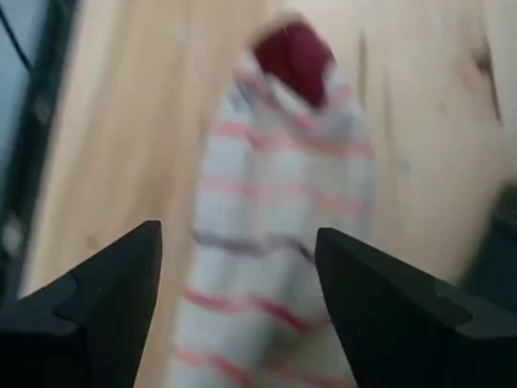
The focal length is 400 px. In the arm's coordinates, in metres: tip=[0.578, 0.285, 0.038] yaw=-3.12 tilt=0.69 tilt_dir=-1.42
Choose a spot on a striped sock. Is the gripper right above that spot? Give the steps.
Striped sock: at (282, 226)
Spot straight below the gripper: (241, 268)
Gap right in the picture ≈ 0.016 m
Gap up in the picture ≈ 0.016 m
Picture right, in the arm's axes = (cos(yaw), sin(yaw)) = (cos(-3.12), sin(-3.12)) = (-1.000, -0.022)
Picture up, in the arm's axes = (-sin(yaw), cos(yaw)) = (0.022, -1.000)
Move = gap right × picture right + gap up × picture up = 0.016 × (-1.000, -0.022) + 0.016 × (0.022, -1.000) = (-0.016, -0.016) m
New position = tip + move = (0.578, 0.285) + (-0.016, -0.016) = (0.562, 0.269) m
Distance to move = √((-0.016)² + (-0.016)²) = 0.023 m
Lined up (within 0.02 m)? 0.023 ≥ 0.02, so no
